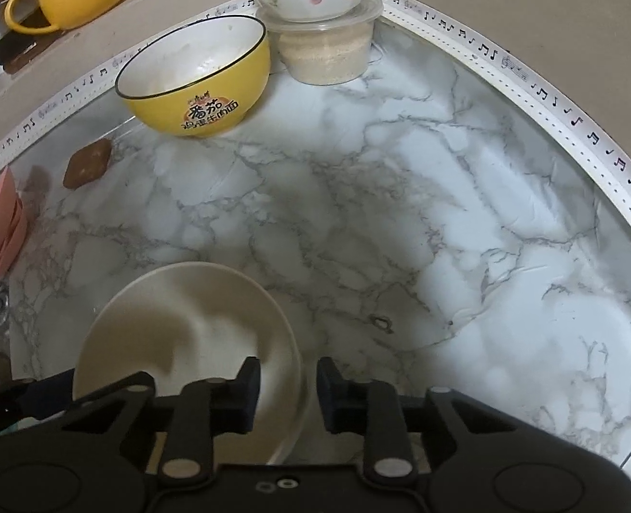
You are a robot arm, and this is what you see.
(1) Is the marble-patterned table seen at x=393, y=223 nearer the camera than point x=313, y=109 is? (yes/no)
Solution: yes
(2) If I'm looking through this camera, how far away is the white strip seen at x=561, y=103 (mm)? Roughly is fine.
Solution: 175mm
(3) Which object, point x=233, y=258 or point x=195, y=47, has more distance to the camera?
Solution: point x=195, y=47
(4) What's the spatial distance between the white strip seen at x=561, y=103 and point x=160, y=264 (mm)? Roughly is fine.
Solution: 291mm
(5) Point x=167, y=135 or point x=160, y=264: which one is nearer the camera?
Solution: point x=160, y=264
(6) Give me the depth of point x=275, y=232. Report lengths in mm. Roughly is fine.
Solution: 233mm
